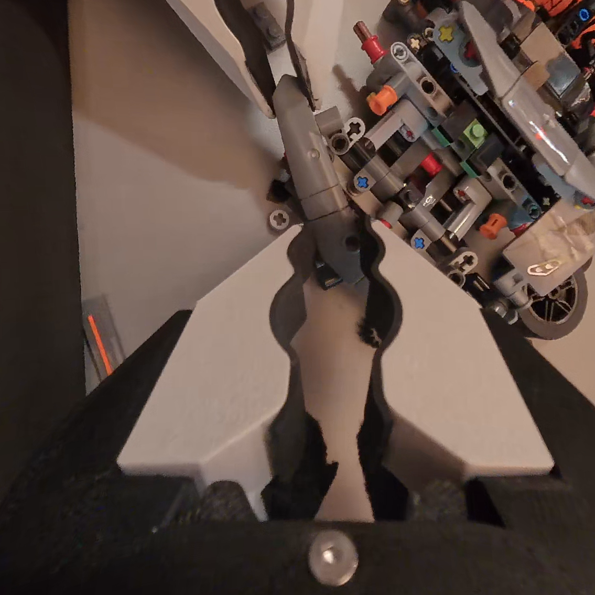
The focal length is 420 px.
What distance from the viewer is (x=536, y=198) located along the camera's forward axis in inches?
6.08

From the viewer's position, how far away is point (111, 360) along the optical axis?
14.8 centimetres

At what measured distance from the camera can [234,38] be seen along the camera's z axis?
11.5 cm

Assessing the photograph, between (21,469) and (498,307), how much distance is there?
160 millimetres

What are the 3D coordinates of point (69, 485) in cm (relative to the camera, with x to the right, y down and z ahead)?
(-3.1, 2.6, 6.6)

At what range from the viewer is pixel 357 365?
171 millimetres

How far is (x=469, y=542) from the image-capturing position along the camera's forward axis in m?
0.051

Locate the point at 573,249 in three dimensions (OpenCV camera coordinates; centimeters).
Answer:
(9.9, -1.8, 13.9)

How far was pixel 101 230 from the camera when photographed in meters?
0.149

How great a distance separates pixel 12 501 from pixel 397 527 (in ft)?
0.174

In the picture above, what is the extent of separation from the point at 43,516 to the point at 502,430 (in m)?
0.068

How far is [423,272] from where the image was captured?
103 mm

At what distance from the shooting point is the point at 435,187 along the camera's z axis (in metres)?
0.162

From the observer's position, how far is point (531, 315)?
17.2 centimetres

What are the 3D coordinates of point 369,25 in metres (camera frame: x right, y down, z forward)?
(0.033, -0.119, 0.170)
